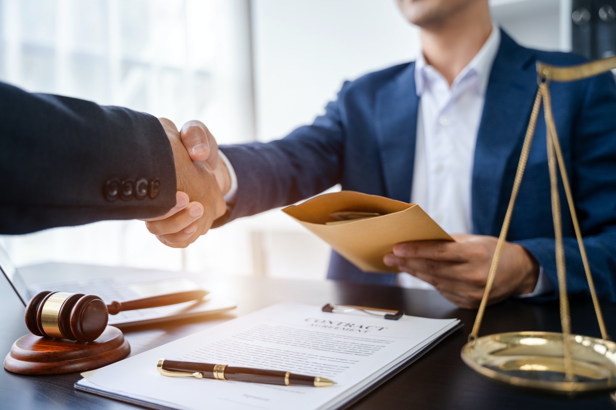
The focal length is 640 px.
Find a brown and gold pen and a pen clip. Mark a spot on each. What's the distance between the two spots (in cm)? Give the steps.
Brown and gold pen: at (237, 373), depth ≈ 49.7 cm
Pen clip: at (176, 373), depth ≈ 51.1 cm
Offset across the image ≈ 5.0 cm
Depth offset = 51.1 − 49.7 = 1.4 cm
Straight-line distance = √(offset across the image² + depth offset²) = √(5.0² + 1.4²) = 5.2 cm
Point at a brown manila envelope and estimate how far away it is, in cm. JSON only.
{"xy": [364, 225], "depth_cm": 62.4}
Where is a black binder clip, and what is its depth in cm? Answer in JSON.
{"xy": [364, 309], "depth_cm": 65.5}
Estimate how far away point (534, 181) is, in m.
0.934
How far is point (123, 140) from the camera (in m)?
0.558
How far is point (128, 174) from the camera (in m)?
0.565
